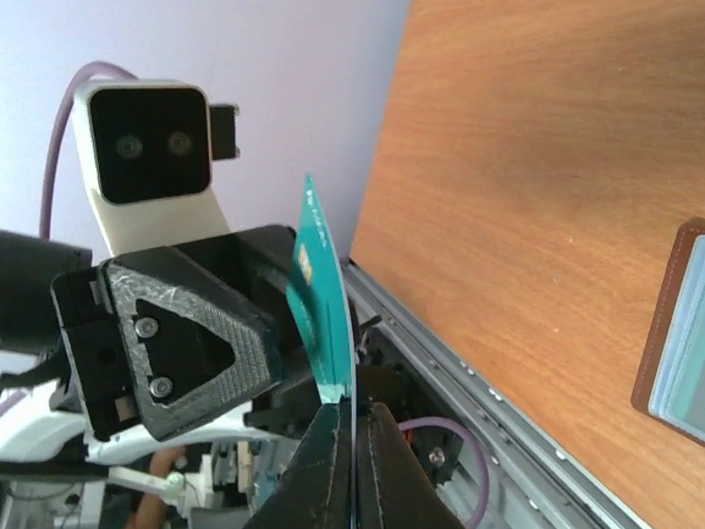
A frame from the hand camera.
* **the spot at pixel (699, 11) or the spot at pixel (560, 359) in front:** the spot at pixel (699, 11)
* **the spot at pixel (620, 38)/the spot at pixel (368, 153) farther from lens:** the spot at pixel (368, 153)
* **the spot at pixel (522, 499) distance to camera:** 33.3 centimetres
